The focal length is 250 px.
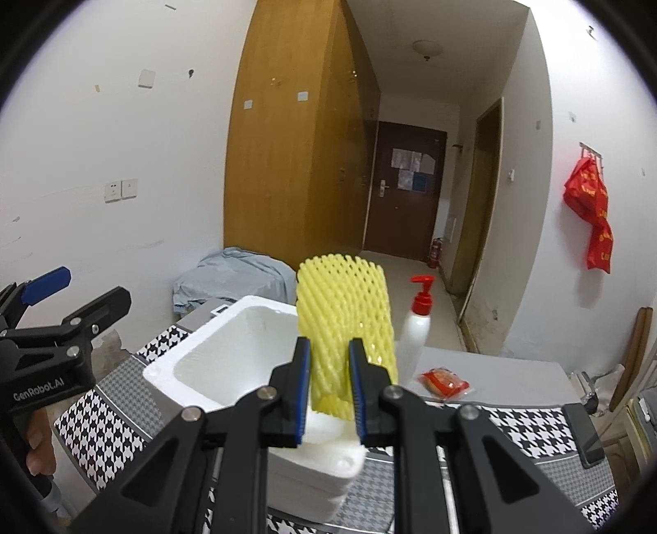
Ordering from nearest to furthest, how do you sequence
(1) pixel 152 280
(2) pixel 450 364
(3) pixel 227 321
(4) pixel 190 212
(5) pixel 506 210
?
(3) pixel 227 321 → (2) pixel 450 364 → (1) pixel 152 280 → (4) pixel 190 212 → (5) pixel 506 210

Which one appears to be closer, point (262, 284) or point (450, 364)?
point (450, 364)

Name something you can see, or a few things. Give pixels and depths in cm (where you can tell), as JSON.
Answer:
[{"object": "red packet", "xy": [443, 383], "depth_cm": 36.4}, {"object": "yellow foam net sleeve", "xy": [344, 324]}, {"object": "dark phone", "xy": [583, 435]}, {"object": "desk", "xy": [534, 435]}, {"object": "white foam box", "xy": [172, 361], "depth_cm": 17.3}, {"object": "white pump bottle", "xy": [416, 328], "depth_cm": 31.8}]

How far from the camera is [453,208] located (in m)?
2.955

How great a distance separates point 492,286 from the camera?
1.488 m

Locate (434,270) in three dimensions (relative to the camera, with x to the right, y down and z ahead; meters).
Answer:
(1.479, -0.137, 3.338)

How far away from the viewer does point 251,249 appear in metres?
1.531

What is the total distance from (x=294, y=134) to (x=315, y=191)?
0.363 metres

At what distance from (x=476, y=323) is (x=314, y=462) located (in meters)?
1.934

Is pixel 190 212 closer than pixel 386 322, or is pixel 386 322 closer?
pixel 386 322

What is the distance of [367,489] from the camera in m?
0.214

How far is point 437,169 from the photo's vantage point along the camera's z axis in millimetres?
3159

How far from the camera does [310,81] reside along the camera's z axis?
3.499ft

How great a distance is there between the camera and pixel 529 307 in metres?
1.041

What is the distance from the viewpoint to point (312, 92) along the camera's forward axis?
1091mm

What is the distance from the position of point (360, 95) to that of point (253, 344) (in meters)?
2.446

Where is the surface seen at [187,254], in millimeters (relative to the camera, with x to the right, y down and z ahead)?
(-805, -143, 1262)

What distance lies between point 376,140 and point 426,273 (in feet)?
6.779
